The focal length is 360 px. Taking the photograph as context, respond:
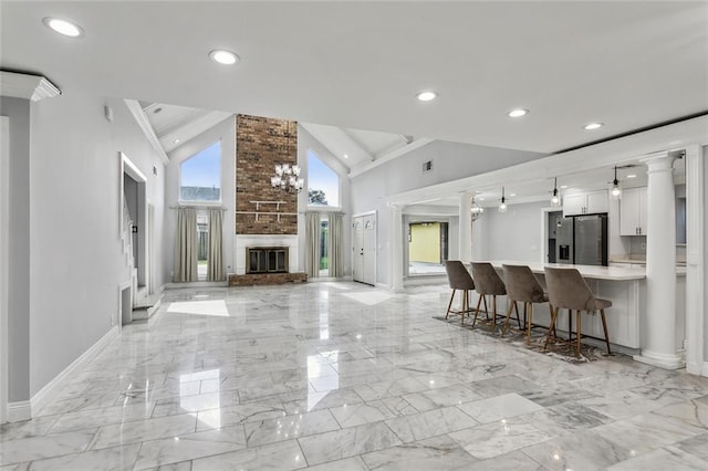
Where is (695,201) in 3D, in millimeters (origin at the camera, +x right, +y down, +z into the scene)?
(3167, -313, 3367)

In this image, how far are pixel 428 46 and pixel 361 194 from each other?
341 inches

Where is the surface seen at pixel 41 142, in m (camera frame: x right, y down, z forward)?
(-2.38, -0.71, 2.76)

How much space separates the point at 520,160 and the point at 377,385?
12.7ft

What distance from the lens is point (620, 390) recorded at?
3.03 meters

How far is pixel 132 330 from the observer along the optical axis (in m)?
5.14

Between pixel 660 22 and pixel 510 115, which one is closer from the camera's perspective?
pixel 660 22

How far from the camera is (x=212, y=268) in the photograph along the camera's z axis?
10039 millimetres

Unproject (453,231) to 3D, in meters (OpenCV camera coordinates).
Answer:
(3.04, -0.12, 11.16)

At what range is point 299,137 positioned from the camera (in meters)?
11.0

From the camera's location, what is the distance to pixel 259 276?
33.4 feet

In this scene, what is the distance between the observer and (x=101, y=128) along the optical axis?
13.8 ft

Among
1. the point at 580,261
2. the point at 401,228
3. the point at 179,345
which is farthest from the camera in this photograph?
the point at 401,228

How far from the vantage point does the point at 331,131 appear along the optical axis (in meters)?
10.1

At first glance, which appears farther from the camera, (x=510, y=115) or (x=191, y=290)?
(x=191, y=290)

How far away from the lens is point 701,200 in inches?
131

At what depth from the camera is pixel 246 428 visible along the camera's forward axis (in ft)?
7.92

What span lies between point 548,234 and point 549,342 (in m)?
5.46

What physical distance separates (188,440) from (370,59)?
8.67 ft

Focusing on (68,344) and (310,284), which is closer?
(68,344)

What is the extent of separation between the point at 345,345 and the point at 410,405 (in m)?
1.68

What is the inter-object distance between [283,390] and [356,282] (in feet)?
25.9

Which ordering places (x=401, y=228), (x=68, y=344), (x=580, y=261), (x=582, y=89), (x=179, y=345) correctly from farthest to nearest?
(x=401, y=228), (x=580, y=261), (x=179, y=345), (x=68, y=344), (x=582, y=89)
